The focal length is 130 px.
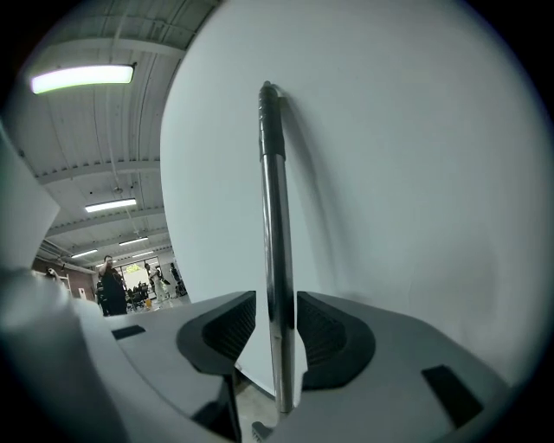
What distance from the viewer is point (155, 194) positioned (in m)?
2.954

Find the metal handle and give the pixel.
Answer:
(272, 190)
